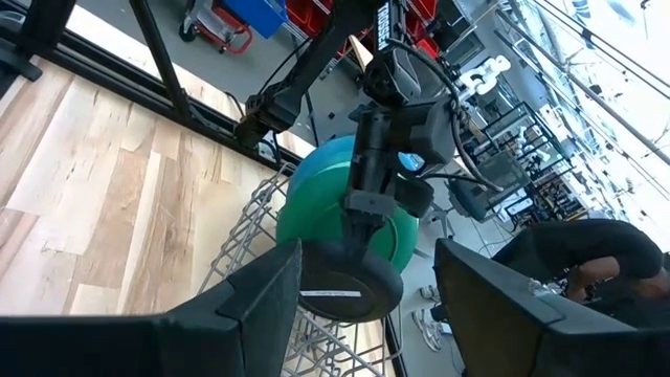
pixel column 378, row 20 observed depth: 0.49 m
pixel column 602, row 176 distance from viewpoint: 4.85 m
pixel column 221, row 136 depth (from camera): 0.69 m
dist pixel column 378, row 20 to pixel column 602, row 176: 5.76 m
